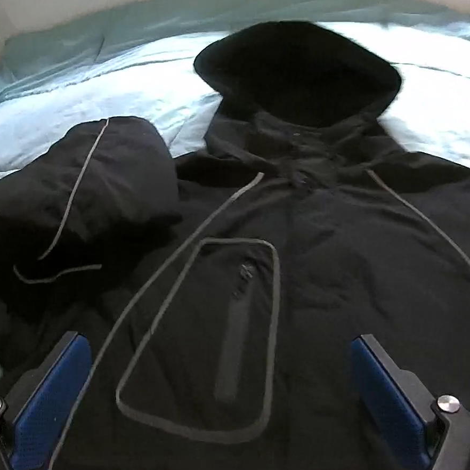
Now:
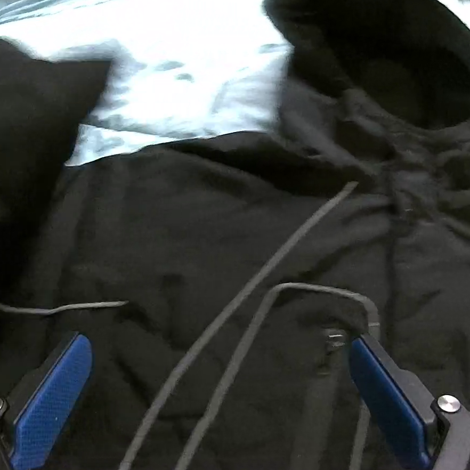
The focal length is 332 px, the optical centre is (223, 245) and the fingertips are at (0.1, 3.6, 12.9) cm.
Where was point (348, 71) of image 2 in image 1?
[258, 100]
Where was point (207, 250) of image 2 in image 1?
[155, 229]
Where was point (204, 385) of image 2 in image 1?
[151, 308]
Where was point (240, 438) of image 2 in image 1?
[177, 343]
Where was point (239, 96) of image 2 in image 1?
[186, 135]
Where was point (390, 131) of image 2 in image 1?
[289, 134]
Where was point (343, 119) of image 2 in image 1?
[253, 132]
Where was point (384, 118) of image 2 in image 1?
[284, 126]
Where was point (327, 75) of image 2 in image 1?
[242, 106]
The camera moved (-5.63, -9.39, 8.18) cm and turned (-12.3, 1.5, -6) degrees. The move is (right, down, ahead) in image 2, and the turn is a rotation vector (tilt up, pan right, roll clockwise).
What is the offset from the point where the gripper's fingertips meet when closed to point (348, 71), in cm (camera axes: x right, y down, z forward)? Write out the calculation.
In image 1: (258, 100)
Lens distortion: too large to triangulate
Depth by eye ≈ 25.7 cm
Right of the camera ≈ 11.3 cm
Down from the camera ≈ -15.8 cm
Offset = (right, down, depth) − fingertips = (11.3, -15.8, 25.7) − (0.1, 3.6, 12.9) = (11.2, -19.4, 12.8) cm
Between the fingers? no
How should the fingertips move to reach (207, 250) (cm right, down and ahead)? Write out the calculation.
In image 1: (155, 229)
Lens distortion: small
With the camera's turn undone = (155, 229) rotated by (12.3, -1.5, 6) degrees = (149, 148)
Disparity in y = 148 − 250 = -102 px
Pixels from centre = 148 − 245 = -97 px
Depth = (focal length × move down − pixels from centre × move ahead) / disparity = (332 × (-9.39) − (-97) × 8.18) / (-102) = (-3117.48 − (-793.46)) / (-102) = -2324.02 / (-102) = 22.8 cm
Right of the camera = (x − centre x) × depth / focal length = (207 − 223) × 22.8 / 332 = -1.1 cm
Down from the camera = (y − centre y) × depth / focal length = (250 − 245) × 22.8 / 332 = 0.3 cm
Offset = (right, down, depth) − fingertips = (-1.1, 0.3, 22.8) − (0.1, 3.6, 12.9) = (-1.2, -3.3, 9.9) cm
Between the fingers? no
